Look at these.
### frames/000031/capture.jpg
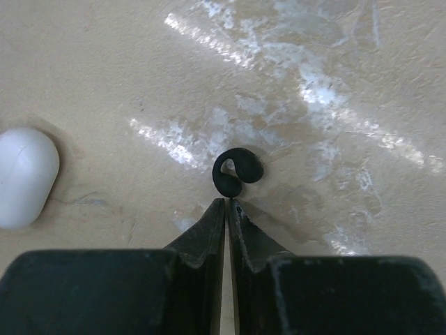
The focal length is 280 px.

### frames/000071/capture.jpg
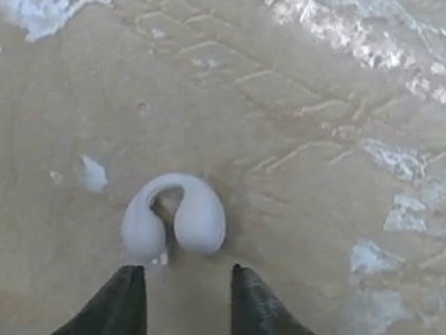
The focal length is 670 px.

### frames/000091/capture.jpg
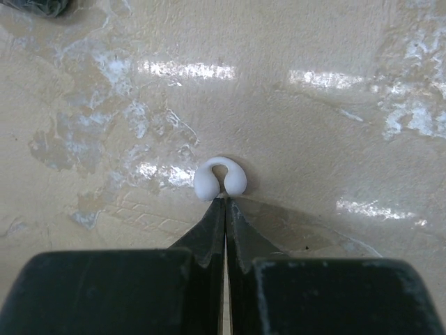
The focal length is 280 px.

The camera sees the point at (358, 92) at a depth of 0.123 meters.
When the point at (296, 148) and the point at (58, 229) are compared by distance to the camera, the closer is the point at (296, 148).
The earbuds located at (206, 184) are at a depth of 0.147 meters.
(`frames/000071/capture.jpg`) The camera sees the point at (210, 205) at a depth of 0.173 meters.
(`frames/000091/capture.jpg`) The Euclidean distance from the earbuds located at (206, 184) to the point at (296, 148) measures 0.050 meters.
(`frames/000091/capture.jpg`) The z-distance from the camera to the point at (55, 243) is 0.199 meters.
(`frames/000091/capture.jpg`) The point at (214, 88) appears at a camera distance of 0.142 meters.
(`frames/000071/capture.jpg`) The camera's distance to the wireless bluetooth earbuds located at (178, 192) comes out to 0.178 meters.
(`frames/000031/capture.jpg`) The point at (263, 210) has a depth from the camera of 0.149 meters.
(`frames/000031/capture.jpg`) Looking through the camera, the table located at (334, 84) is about 0.131 meters away.
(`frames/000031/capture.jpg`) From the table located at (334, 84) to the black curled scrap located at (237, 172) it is 0.064 meters.
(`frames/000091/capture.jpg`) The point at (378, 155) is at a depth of 0.125 meters.
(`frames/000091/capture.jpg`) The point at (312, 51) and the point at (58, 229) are 0.201 meters apart.
